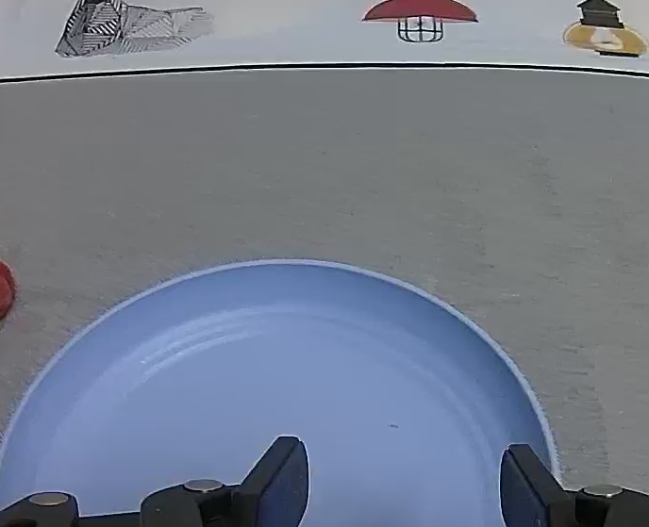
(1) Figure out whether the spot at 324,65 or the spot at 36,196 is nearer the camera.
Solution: spot at 36,196
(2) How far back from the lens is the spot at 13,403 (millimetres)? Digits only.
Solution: 282
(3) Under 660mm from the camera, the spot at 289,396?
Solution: yes
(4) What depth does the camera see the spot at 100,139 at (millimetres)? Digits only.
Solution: 419
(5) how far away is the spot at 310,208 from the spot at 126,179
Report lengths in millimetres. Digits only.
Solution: 111
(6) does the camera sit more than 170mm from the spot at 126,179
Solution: yes
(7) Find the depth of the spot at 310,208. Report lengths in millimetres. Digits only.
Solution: 360
